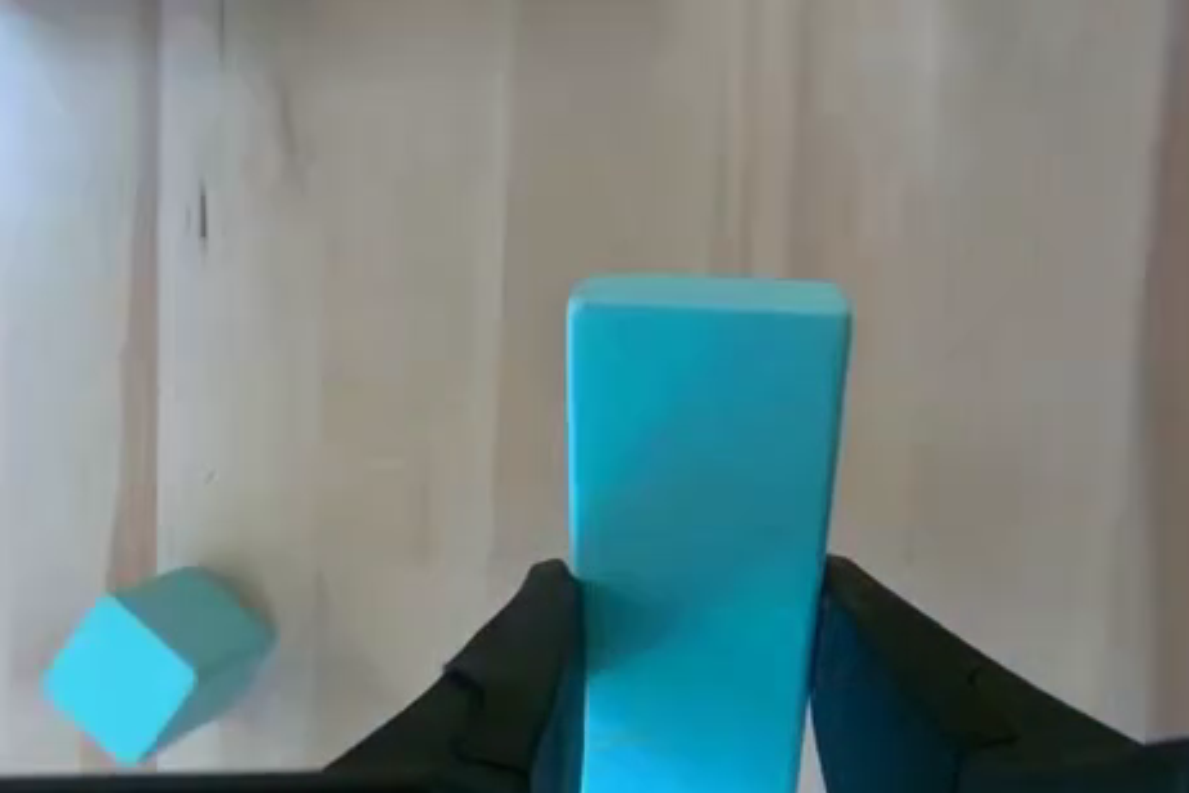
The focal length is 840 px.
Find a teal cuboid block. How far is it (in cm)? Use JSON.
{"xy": [165, 647], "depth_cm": 18.5}
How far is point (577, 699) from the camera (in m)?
0.095
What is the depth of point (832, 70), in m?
0.180
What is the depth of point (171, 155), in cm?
20.7
